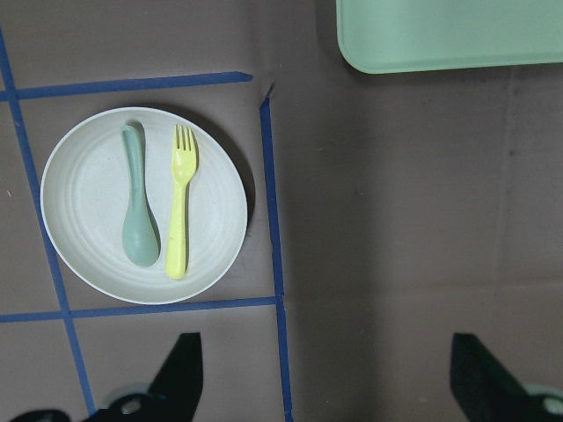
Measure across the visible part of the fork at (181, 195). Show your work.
Real size ~ 15.9 cm
Edges: (177, 279), (186, 128)
Size in the image = sqrt((186 - 177)**2 + (279 - 128)**2) = 151 px
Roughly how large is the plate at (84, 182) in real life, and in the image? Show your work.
Real size ~ 20.1 cm
Edges: (40, 205), (246, 205)
Size in the image = 246 - 40 = 206 px
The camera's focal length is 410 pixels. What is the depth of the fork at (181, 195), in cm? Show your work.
Depth = focal length * real size / size in the image = 410 * 15.9 / 151 = 43.2 cm
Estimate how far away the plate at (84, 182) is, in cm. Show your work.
Depth = focal length * real size / size in the image = 410 * 20.1 / 206 = 40.0 cm
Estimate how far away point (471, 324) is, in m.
0.474
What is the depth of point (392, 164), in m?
0.417
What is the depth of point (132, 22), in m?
0.374
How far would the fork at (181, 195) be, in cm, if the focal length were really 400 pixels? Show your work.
Depth = focal length * real size / size in the image = 400 * 15.9 / 151 = 42.1 cm
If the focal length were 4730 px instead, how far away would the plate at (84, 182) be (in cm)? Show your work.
Depth = focal length * real size / size in the image = 4730 * 20.1 / 206 = 461.5 cm
